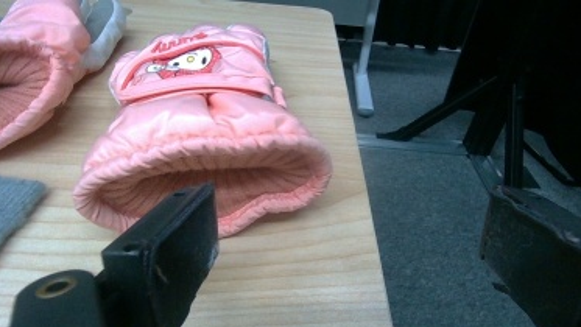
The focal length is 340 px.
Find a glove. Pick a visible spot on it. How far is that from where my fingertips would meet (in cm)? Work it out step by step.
Where the fingertips would meet: pixel (342, 206), depth ≈ 11.2 cm
Glove: pixel (204, 128), depth ≈ 12.5 cm
Forward = object depth − fingertip depth = 12.5 − 11.2 = 1.3 cm
Right of the fingertips ≈ -5.0 cm
Down from the fingertips ≈ -2.8 cm
Total distance = √(forward² + right² + down²) = √(1.3² + (-5.0)² + (-2.8)²) = 5.9 cm
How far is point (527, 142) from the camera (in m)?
1.289
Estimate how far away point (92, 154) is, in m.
0.122
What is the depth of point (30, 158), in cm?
18.2
